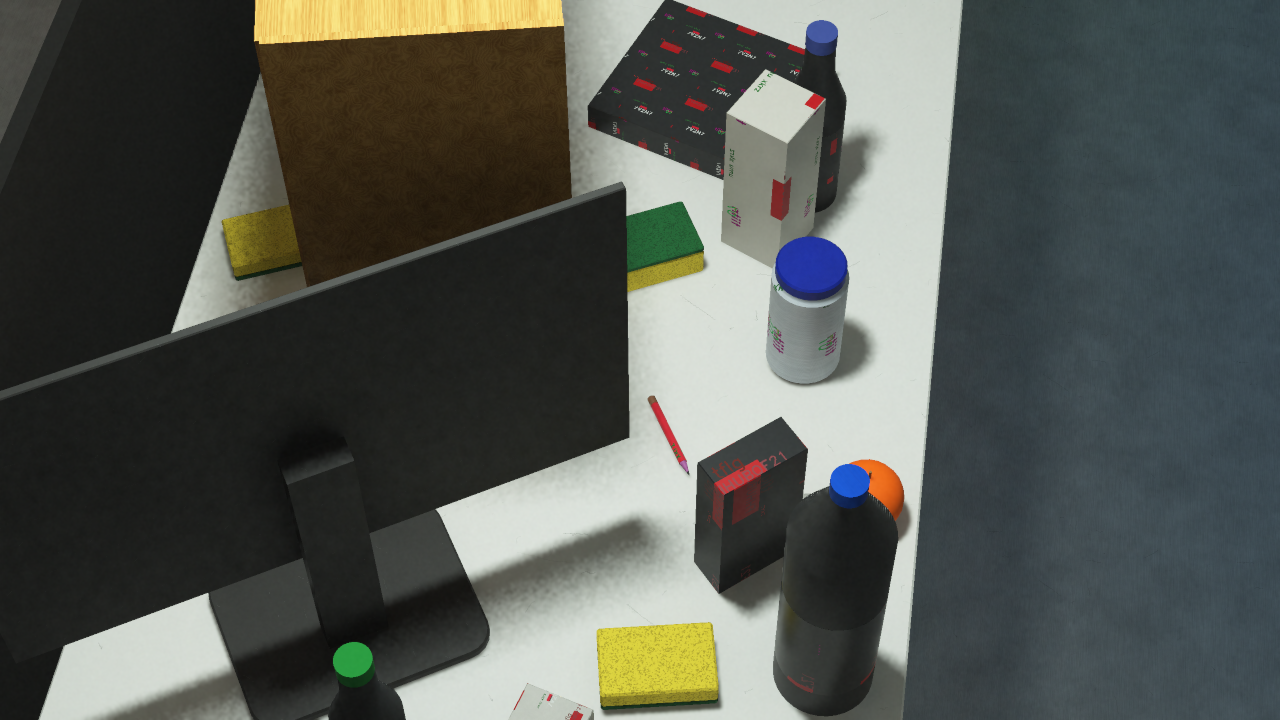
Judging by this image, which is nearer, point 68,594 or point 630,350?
point 68,594

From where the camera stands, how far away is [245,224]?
2.131 m

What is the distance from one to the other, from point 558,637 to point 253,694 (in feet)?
0.884

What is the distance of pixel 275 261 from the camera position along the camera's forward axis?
2.112 m

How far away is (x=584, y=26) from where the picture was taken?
7.620ft

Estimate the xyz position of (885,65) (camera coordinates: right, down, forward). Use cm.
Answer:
(26.4, -31.6, 228.7)

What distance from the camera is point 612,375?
69.74 inches

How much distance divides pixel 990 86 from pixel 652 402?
1.429 m

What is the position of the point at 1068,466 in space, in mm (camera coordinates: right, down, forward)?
(577, 143, 2867)

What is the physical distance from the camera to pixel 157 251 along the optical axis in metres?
2.466

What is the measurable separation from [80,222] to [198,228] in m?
0.407

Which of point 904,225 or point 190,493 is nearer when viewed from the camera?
point 190,493

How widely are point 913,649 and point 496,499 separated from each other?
35.89 inches

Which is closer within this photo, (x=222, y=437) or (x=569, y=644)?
(x=222, y=437)

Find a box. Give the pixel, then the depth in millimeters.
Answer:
(686,84), 2226 millimeters

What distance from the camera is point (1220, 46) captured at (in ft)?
10.885

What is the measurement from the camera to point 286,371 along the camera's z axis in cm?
158.4

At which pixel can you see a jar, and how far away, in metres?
[807,309], 1.942 metres

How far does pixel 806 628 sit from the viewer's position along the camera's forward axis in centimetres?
172.8
